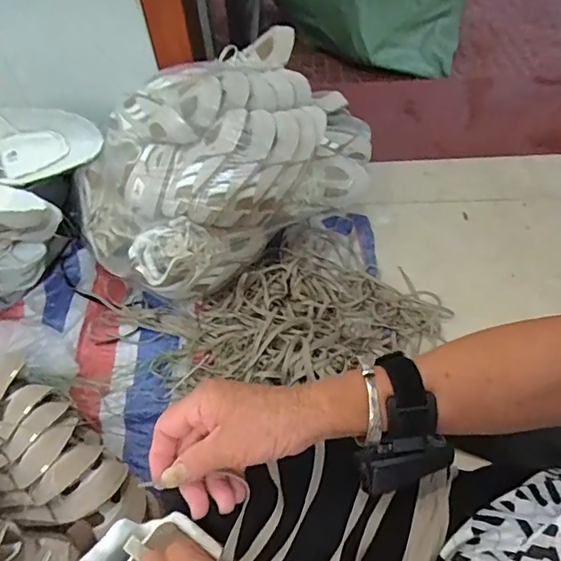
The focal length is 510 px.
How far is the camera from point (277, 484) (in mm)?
405

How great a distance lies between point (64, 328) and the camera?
97.0 centimetres

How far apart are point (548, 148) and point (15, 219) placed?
1212 millimetres

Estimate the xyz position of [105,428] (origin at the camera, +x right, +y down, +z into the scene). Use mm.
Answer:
(-296, 251, 860)

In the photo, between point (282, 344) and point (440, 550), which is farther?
point (282, 344)

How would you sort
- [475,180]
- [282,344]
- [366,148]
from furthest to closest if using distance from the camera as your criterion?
[475,180], [366,148], [282,344]

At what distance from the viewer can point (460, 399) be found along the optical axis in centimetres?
34.9

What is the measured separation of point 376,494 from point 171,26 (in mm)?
916

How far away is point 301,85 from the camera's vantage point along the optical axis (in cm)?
93.1

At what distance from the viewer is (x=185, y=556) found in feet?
1.063

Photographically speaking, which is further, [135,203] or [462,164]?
[462,164]

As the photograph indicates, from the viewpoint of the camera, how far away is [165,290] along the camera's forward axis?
91.4 centimetres

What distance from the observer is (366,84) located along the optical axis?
5.267ft

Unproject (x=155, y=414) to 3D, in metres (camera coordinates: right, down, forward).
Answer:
(-0.214, 0.230, 0.868)

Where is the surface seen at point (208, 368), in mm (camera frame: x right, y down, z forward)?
(-128, 158, 905)

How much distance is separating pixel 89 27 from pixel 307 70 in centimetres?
80.5

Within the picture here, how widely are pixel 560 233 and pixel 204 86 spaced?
0.779 m

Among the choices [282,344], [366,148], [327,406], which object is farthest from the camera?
[366,148]

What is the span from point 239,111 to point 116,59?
1.206 ft

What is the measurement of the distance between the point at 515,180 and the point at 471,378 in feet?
3.253

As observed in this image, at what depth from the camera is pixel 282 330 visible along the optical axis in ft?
2.924

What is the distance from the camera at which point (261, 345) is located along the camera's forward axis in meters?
0.885

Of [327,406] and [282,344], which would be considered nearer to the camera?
[327,406]
